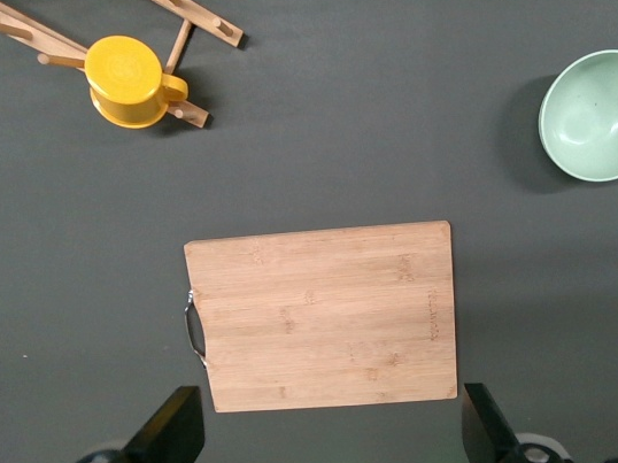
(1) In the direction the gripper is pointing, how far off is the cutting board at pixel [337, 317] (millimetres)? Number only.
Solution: 400
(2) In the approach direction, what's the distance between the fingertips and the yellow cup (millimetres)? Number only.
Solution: 275
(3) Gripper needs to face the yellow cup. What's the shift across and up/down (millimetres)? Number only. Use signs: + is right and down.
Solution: [-210, -184]
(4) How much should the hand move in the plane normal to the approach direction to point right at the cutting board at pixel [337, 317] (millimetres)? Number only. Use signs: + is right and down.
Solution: [-22, 66]
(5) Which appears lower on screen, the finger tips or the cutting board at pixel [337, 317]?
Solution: the finger tips
